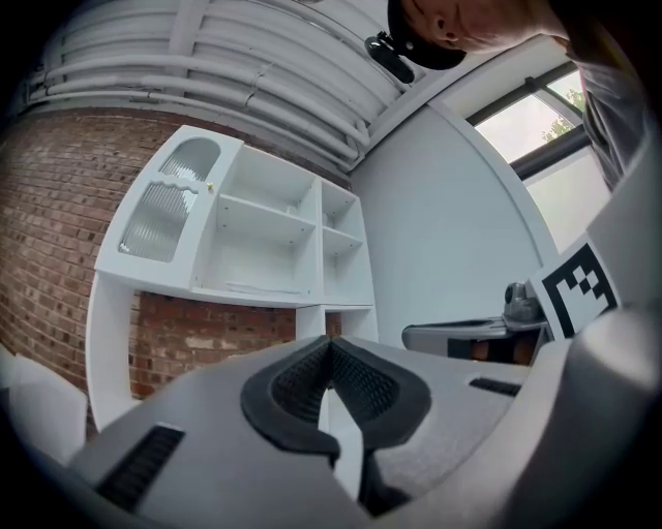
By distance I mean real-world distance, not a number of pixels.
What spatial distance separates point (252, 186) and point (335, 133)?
0.91 meters

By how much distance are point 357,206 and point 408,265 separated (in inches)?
19.01

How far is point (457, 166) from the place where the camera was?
2.303ft

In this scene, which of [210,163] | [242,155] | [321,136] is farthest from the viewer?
[321,136]

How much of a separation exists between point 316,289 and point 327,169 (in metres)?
1.29

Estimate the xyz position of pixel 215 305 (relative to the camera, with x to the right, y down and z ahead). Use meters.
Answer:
(-0.493, 0.179, 0.571)

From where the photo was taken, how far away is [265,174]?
674 mm

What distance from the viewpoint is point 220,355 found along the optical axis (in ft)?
1.70

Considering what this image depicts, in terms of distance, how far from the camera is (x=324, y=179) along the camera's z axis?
30.20 inches

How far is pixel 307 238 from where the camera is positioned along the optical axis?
67.4 centimetres

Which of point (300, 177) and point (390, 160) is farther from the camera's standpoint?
point (390, 160)

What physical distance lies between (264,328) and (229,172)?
0.68 metres

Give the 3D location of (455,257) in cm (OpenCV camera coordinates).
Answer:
(66.0, -3.2, 69.4)

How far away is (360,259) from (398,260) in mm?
349

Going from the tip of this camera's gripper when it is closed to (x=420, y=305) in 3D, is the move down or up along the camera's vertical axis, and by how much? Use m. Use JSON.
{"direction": "down", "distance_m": 0.186}

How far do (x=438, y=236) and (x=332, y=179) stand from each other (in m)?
1.05

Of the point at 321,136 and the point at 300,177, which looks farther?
the point at 321,136

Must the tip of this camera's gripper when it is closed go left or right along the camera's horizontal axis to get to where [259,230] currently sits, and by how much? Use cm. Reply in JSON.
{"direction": "left", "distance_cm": 31.5}

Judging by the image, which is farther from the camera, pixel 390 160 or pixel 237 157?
pixel 390 160

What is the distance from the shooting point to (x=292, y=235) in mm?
690

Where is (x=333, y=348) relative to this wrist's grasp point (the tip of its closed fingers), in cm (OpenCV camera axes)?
(-0.6, 0.4, -1.2)

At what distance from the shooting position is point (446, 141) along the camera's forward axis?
0.75 m

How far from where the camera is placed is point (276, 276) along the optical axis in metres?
0.71

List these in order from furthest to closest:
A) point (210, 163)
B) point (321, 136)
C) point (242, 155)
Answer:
point (321, 136) > point (242, 155) > point (210, 163)

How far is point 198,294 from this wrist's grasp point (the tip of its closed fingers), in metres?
0.45

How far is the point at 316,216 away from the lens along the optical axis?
65.4 cm

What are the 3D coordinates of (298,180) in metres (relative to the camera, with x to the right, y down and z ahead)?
(-0.165, -0.432, 0.739)
